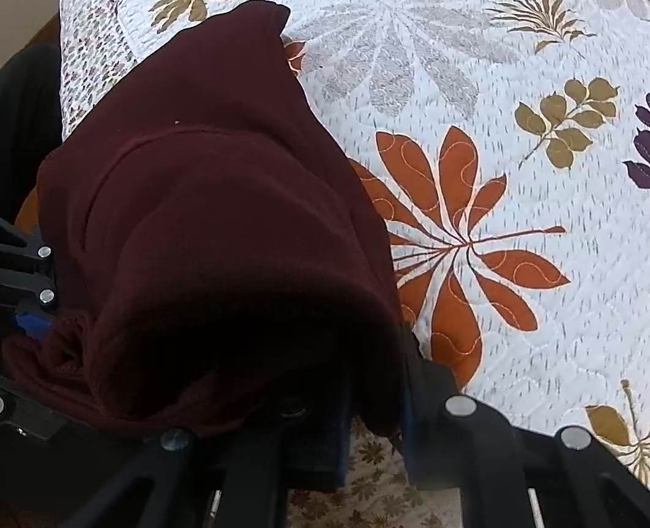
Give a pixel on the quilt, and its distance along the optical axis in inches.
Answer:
(526, 148), 8 in
